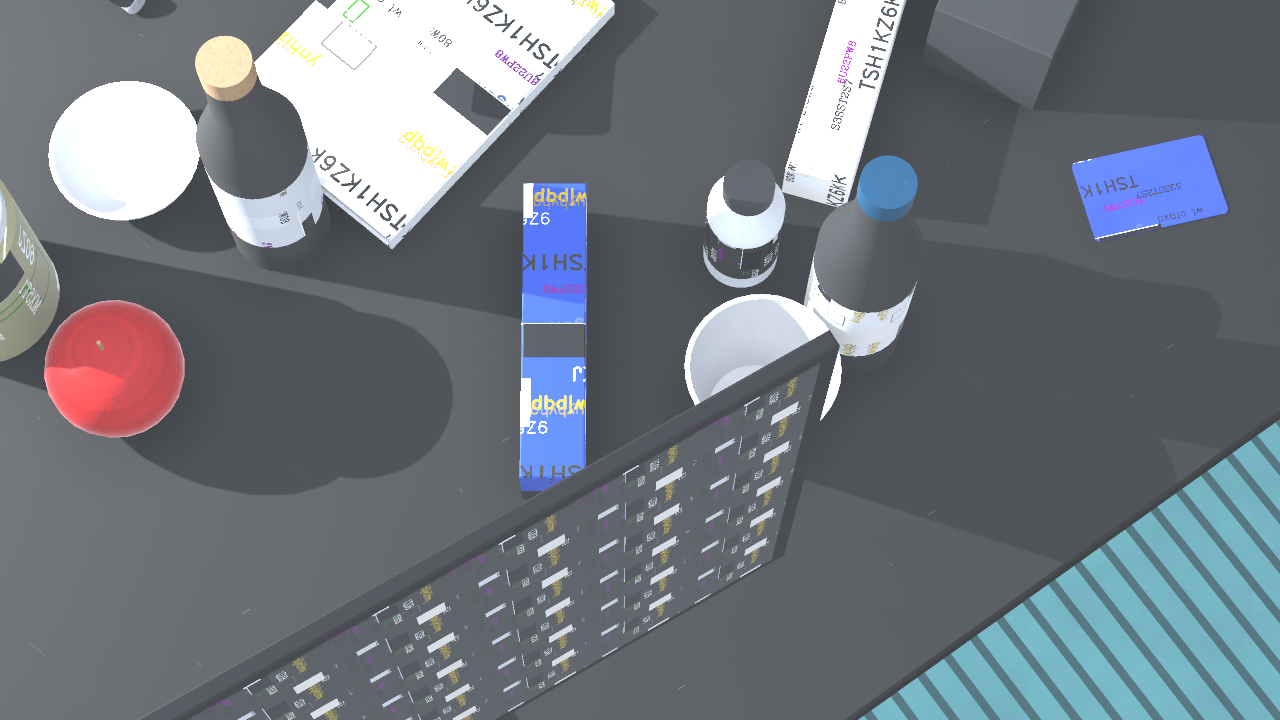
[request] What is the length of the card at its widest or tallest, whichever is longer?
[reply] Approximately 0.09m
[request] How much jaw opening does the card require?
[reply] Approximately 0.05m
